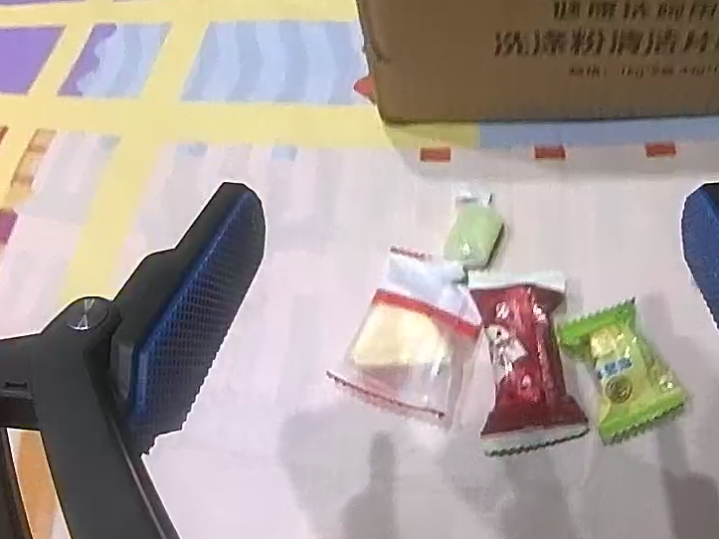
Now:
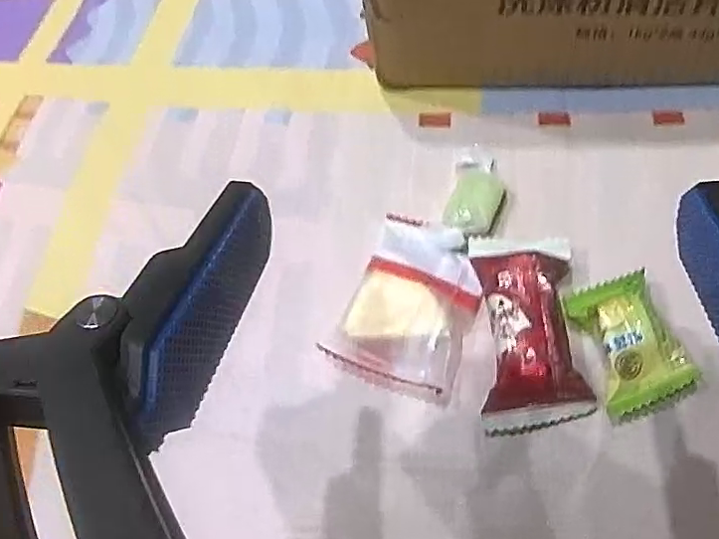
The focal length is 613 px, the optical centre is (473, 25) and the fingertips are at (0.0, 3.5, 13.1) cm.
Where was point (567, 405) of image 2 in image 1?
[560, 427]
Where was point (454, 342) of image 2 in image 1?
[456, 369]
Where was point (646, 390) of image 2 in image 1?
[636, 412]
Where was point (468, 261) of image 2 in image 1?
[468, 292]
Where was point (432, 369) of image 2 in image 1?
[434, 394]
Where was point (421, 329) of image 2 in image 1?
[424, 358]
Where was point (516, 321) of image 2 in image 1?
[513, 350]
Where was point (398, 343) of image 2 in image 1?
[402, 371]
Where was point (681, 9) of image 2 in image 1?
[671, 48]
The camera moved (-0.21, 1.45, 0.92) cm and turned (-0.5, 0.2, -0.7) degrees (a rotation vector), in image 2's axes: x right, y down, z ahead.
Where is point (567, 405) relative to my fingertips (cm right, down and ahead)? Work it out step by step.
In image 1: (560, 427)
Lens distortion: too large to triangulate
Depth by eye ≈ 15.9 cm
Right of the camera ≈ 2.9 cm
Down from the camera ≈ 11.5 cm
Offset = (right, down, depth) − fingertips = (2.9, 11.5, 15.9) − (0.0, 3.5, 13.1) = (2.9, 8.0, 2.8) cm
Between the fingers? no
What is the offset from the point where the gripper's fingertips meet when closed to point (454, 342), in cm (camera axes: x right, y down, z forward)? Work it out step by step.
In image 1: (456, 369)
Lens distortion: too large to triangulate
Depth by eye ≈ 17.6 cm
Right of the camera ≈ -0.6 cm
Down from the camera ≈ 10.0 cm
Offset = (right, down, depth) − fingertips = (-0.6, 10.0, 17.6) − (0.0, 3.5, 13.1) = (-0.6, 6.5, 4.5) cm
Between the fingers? no
